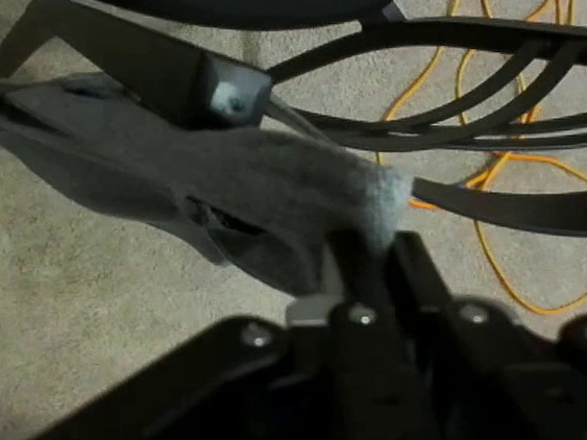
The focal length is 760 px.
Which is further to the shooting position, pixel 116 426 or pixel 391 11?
pixel 391 11

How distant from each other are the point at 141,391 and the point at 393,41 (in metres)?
0.792

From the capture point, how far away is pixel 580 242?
66.78 inches

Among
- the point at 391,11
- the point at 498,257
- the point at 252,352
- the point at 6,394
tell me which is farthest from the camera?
the point at 498,257

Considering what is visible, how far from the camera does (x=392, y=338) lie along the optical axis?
4.88 inches

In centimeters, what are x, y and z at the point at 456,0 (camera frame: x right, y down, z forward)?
(30.7, -41.8, 147.9)

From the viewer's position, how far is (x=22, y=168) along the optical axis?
3.831ft

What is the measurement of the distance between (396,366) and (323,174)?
0.234 ft

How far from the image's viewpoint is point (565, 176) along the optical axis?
1.674 m

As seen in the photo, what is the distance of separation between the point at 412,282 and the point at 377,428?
58mm

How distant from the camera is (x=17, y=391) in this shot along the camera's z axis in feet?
3.865

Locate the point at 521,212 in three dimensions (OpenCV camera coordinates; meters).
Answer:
(0.112, -0.004, 0.385)

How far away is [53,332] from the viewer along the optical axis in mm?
1200

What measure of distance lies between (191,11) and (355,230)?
569mm

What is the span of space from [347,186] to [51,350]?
44.25 inches

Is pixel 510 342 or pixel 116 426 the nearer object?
pixel 116 426

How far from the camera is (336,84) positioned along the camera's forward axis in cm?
140.4

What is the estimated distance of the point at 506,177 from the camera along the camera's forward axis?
1599 mm

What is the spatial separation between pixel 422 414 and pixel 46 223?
116.4 centimetres

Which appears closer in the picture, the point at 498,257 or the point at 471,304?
the point at 471,304

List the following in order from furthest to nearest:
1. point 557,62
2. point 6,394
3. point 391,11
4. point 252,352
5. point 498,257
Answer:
point 498,257 > point 6,394 > point 391,11 > point 557,62 > point 252,352

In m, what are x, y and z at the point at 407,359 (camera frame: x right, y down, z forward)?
(0.017, 0.021, 0.114)

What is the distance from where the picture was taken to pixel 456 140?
1.721 feet
